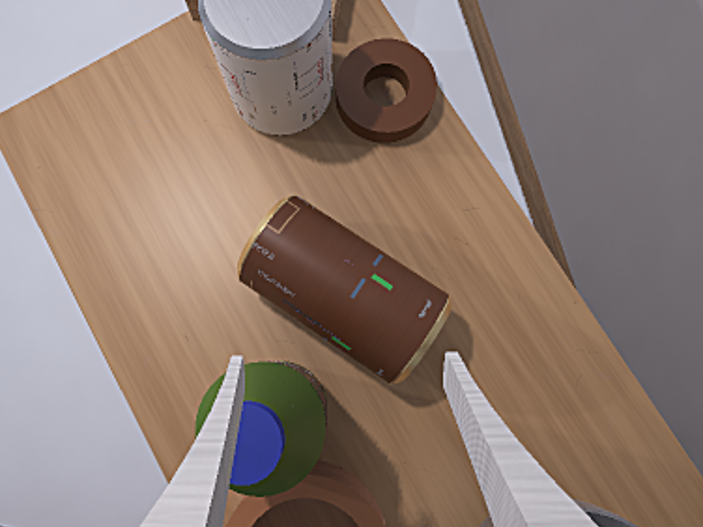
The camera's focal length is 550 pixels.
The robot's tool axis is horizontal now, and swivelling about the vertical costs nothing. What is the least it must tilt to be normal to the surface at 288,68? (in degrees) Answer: 0
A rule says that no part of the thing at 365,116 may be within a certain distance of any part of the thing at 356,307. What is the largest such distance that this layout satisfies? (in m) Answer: 0.070
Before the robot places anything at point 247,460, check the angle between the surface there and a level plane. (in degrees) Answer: 0
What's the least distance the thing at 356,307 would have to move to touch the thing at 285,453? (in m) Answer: 0.022
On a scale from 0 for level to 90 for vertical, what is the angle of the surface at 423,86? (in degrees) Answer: 0
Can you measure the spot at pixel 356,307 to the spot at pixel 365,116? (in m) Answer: 0.144
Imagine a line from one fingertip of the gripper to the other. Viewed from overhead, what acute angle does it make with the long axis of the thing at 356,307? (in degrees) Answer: 35
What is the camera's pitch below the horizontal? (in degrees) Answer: 80
